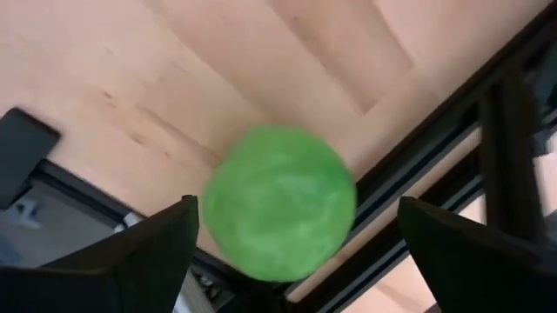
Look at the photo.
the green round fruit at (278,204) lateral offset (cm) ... left by 1
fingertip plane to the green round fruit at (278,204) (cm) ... 2
